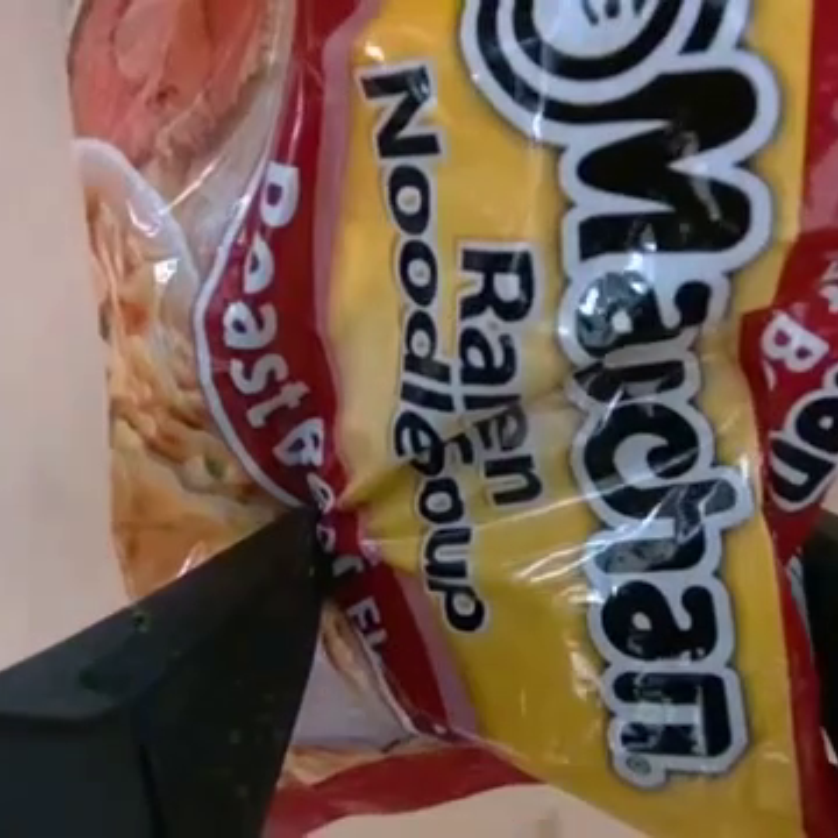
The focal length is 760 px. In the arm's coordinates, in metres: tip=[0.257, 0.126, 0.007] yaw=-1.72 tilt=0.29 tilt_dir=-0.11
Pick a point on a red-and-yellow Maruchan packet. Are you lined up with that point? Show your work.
Red-and-yellow Maruchan packet: at (545, 350)
Spot straight below the gripper: (546, 544)
Offset right in the picture ≈ -0.003 m
Offset up in the picture ≈ 0.027 m
Picture right, in the arm's axes = (cos(yaw), sin(yaw)) = (cos(-1.72), sin(-1.72)) = (-0.149, -0.989)
Picture up, in the arm's axes = (-sin(yaw), cos(yaw)) = (0.989, -0.149)
Move = offset right * picture right + offset up * picture up = -0.003 * (-0.149, -0.989) + 0.027 * (0.989, -0.149) = (0.027, -0.001) m
New position = tip + move = (0.257, 0.126) + (0.027, -0.001) = (0.284, 0.125) m
Length of the move = sqrt(0.027^2 + (-0.001)^2) = 0.027 m
Lined up (within 0.02 m)? 0.027 >= 0.02, so no
